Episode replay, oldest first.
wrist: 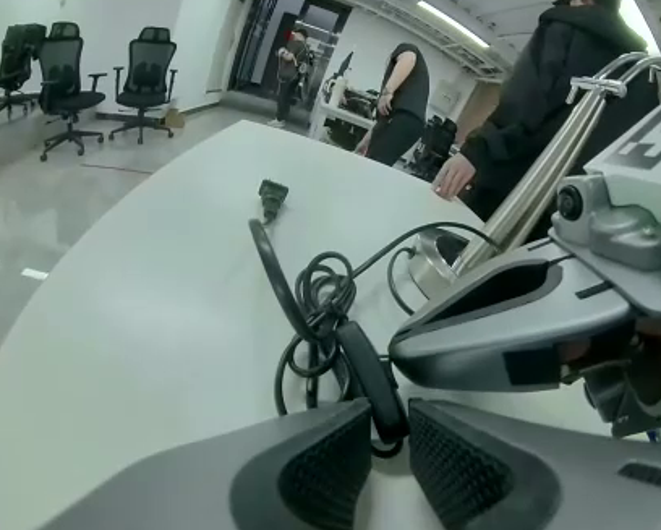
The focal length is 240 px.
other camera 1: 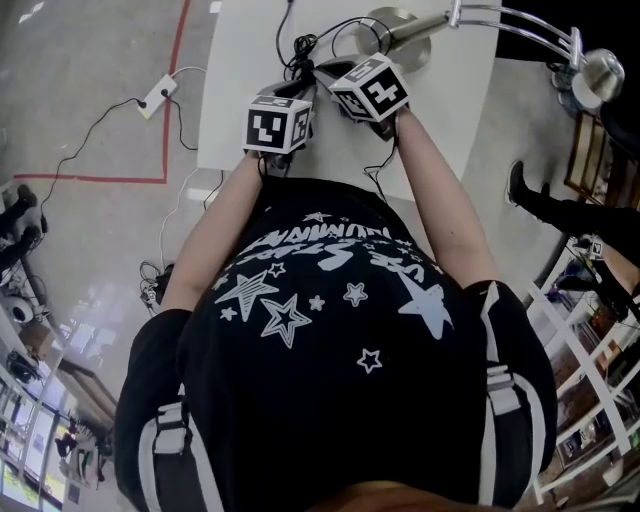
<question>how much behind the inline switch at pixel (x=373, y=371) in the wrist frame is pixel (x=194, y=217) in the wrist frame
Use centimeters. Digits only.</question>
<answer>8.7</answer>
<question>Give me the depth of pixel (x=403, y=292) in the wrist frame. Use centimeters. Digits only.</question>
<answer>20.0</answer>
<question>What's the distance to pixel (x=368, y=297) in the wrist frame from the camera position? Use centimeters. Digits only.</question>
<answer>18.3</answer>
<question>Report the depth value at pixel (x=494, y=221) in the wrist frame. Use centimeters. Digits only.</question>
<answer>19.2</answer>
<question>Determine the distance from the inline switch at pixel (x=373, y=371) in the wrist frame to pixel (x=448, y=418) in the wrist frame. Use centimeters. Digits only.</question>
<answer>4.3</answer>
